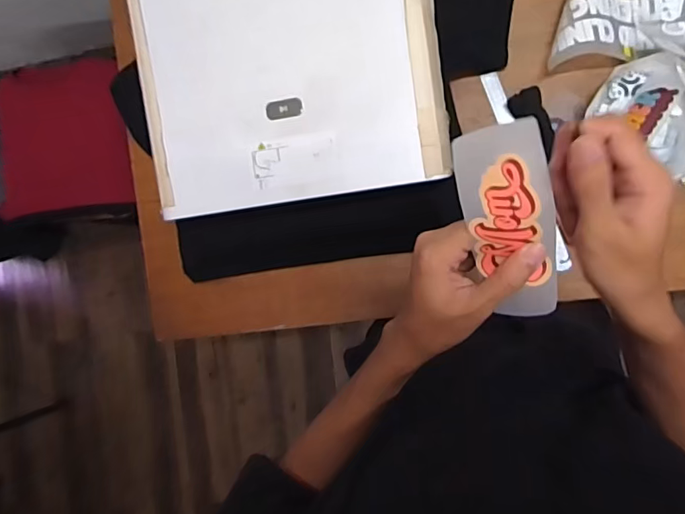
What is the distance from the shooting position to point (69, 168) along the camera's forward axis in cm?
137.5

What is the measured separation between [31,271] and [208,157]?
1515 millimetres

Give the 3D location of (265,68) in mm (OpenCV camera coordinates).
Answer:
(-100, -248, 636)

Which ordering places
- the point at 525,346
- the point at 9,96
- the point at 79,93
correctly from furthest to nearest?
1. the point at 79,93
2. the point at 9,96
3. the point at 525,346

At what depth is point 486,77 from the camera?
736mm

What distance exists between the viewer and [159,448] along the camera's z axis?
1806 mm

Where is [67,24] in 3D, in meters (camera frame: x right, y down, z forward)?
(-0.993, -0.848, 1.820)

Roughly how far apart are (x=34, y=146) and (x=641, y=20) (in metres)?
1.366

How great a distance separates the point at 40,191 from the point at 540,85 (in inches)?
48.43

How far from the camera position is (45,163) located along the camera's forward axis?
4.288 ft

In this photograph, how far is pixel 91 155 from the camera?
1.444 m

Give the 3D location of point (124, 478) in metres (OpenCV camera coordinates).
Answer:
(-0.791, 0.810, 1.808)

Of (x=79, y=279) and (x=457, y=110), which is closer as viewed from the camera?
(x=457, y=110)

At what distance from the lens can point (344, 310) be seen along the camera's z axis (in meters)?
0.802

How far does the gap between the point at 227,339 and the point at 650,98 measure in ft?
4.630

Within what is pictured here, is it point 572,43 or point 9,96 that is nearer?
point 572,43

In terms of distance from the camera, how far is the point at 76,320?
1.793m

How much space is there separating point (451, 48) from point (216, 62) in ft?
1.153

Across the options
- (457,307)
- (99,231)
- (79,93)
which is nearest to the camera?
(457,307)

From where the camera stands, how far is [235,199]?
64.7 centimetres

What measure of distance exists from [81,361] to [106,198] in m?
0.658

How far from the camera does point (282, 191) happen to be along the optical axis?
0.637 metres

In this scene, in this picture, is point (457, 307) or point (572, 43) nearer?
point (457, 307)
